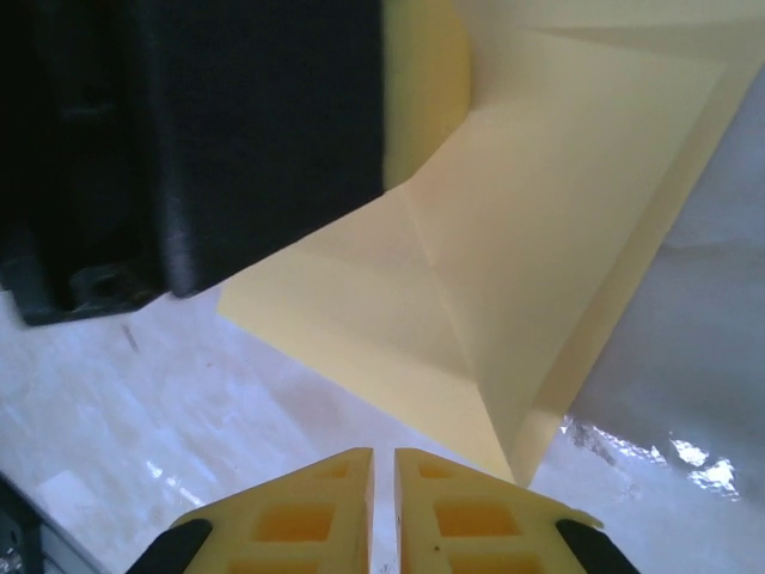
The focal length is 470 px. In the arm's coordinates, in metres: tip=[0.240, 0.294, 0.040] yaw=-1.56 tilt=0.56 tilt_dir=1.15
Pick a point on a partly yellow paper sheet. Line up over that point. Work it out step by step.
Partly yellow paper sheet: pixel (463, 301)
Where the gripper would land: (448, 403)
Error right in the image: about 0.003 m
Error up in the image: about 0.028 m
Image right, in the arm's axes = (cos(yaw), sin(yaw)) = (cos(-1.56), sin(-1.56)) = (0.011, -1.000)
Image up, in the arm's axes = (-sin(yaw), cos(yaw)) = (1.000, 0.011)
Move = error right * image right + error up * image up = 0.003 * (0.011, -1.000) + 0.028 * (1.000, 0.011) = (0.028, -0.003) m
New position = tip + move = (0.240, 0.294) + (0.028, -0.003) = (0.268, 0.291) m
Distance to move = sqrt(0.028^2 + (-0.003)^2) = 0.028 m
Lined up already (within 0.02 m)? 0.028 >= 0.02, so no
